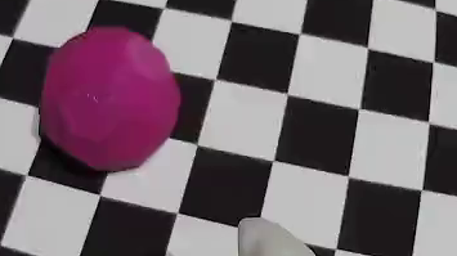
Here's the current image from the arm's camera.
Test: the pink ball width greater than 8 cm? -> no
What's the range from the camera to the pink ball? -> 15.7 cm
